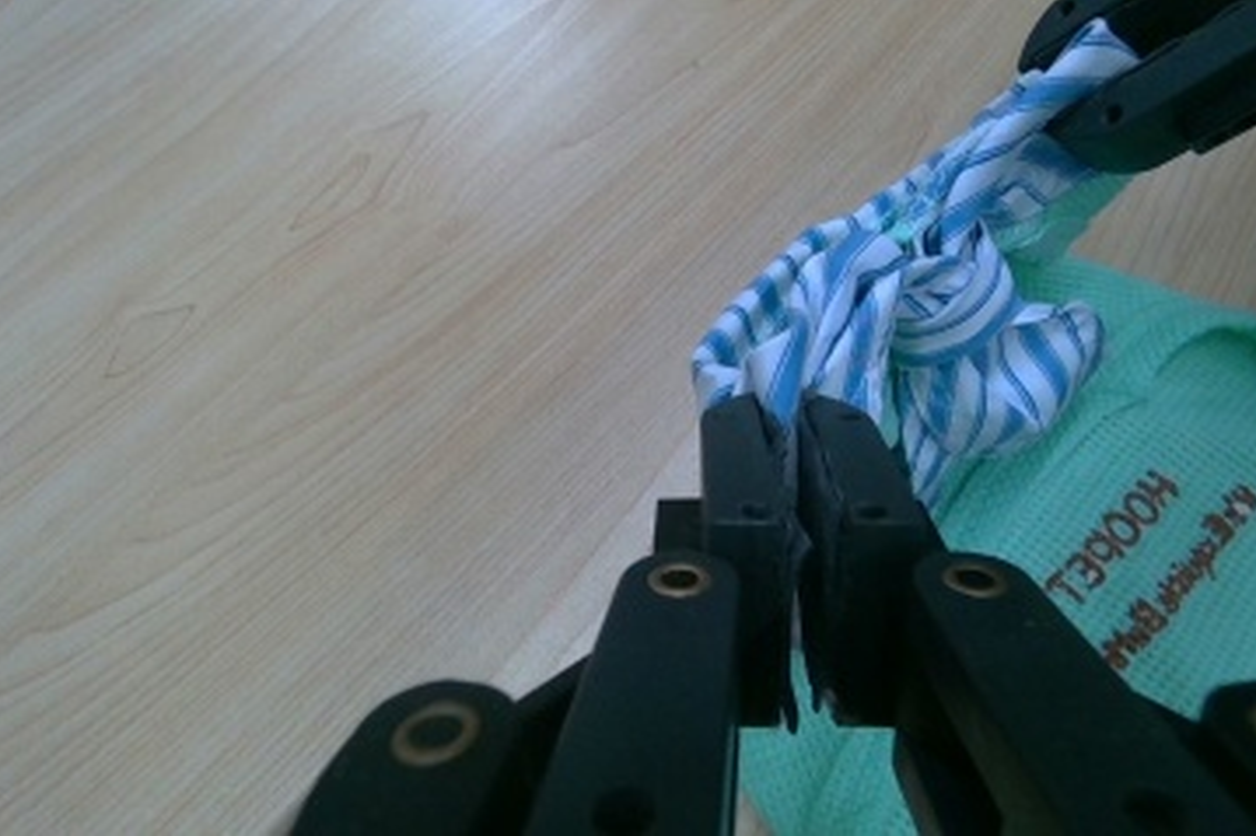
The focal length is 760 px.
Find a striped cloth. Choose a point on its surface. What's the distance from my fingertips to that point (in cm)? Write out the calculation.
Where the fingertips would meet: at (764, 467), depth ≈ 11.4 cm
Striped cloth: at (963, 383), depth ≈ 13.5 cm
Forward = object depth - fingertip depth = 13.5 - 11.4 = 2.1 cm
Right of the fingertips ≈ 3.7 cm
Down from the fingertips ≈ -1.3 cm
Straight-line distance = √(forward² + right² + down²) = √(2.1² + 3.7² + (-1.3)²) = 4.4 cm
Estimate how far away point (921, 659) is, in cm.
6.6
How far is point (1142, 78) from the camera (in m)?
0.12
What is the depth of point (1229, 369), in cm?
20.7
